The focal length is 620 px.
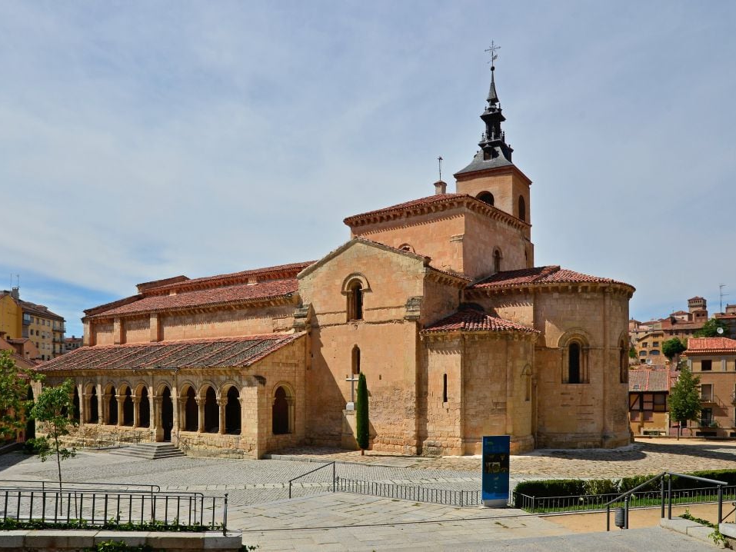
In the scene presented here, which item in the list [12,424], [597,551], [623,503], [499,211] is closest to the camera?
[597,551]

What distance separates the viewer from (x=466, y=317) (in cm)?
2857

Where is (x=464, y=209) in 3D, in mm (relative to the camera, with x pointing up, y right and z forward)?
(3360, 4859, 31493)

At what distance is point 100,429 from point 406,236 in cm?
2076

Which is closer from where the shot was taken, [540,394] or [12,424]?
[12,424]

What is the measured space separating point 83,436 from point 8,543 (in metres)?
25.8

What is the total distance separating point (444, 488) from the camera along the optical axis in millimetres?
20380

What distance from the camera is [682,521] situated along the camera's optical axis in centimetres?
1475

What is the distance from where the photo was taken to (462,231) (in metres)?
31.5

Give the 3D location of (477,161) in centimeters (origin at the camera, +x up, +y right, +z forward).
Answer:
(701, 675, 3827)

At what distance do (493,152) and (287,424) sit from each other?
20.2 meters

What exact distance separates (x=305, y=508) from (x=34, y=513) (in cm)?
689

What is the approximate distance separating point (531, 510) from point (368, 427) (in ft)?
40.9

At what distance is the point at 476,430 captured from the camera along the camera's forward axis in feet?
87.2

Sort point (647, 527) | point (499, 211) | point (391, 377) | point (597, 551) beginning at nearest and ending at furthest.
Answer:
point (597, 551), point (647, 527), point (391, 377), point (499, 211)

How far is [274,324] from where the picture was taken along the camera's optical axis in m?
34.3

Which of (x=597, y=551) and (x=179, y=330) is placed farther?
(x=179, y=330)

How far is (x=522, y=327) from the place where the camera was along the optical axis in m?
28.0

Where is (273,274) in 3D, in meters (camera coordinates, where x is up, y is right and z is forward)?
(0.07, -6.09, 40.01)

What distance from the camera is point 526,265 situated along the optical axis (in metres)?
38.0

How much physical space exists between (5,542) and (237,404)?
22.9m

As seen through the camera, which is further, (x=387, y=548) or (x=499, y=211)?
(x=499, y=211)

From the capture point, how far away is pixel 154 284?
48.6m
